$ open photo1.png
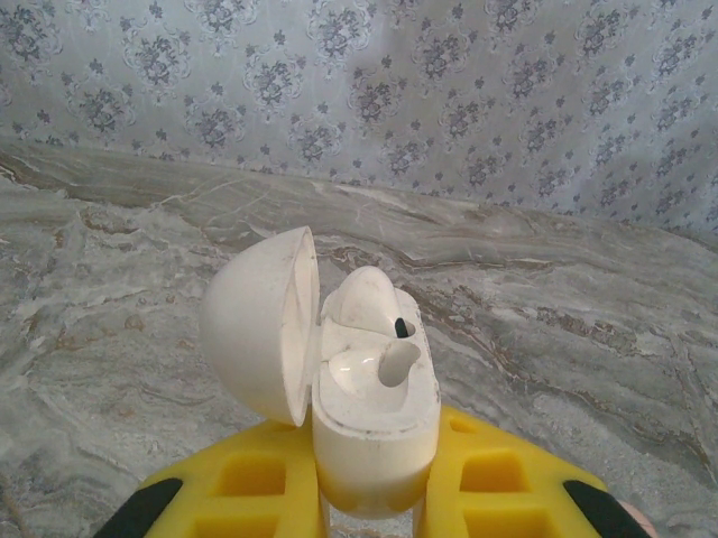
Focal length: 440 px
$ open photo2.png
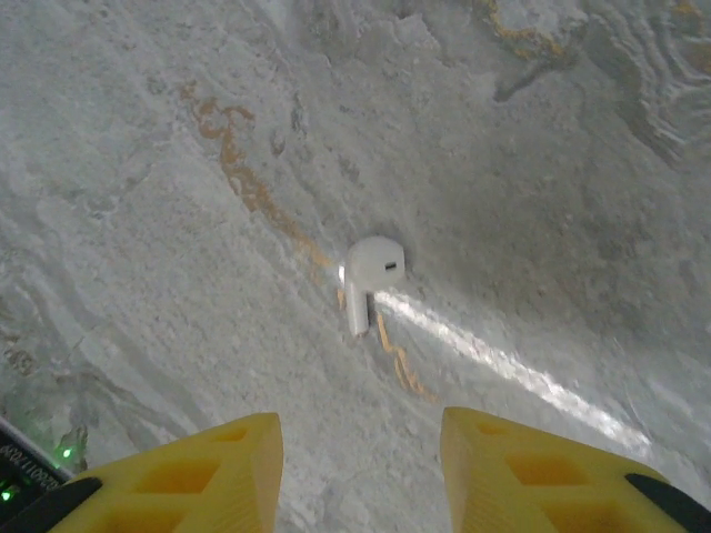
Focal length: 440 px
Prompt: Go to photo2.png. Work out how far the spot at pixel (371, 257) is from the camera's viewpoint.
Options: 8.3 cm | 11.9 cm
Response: 11.9 cm

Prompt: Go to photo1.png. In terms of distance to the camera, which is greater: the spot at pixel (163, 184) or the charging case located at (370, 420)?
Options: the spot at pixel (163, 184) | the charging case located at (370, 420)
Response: the spot at pixel (163, 184)

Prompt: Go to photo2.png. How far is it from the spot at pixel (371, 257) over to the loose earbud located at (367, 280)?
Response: 0.7 cm

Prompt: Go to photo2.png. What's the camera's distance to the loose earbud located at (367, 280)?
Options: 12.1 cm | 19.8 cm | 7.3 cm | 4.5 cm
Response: 12.1 cm

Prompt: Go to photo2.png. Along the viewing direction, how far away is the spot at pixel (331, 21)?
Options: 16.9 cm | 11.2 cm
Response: 11.2 cm

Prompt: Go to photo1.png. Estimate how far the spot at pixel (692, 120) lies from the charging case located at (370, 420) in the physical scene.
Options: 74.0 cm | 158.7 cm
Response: 74.0 cm

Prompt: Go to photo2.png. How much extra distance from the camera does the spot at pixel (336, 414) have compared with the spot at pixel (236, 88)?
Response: 2.4 cm

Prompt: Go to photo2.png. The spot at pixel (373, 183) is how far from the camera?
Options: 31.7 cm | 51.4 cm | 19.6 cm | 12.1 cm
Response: 12.1 cm

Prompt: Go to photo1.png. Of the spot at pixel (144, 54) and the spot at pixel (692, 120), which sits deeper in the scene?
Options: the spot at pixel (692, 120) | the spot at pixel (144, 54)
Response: the spot at pixel (692, 120)

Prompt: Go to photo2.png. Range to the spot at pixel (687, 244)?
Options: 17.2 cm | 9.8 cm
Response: 9.8 cm

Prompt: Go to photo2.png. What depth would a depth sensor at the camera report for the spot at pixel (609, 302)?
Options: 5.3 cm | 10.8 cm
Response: 10.8 cm

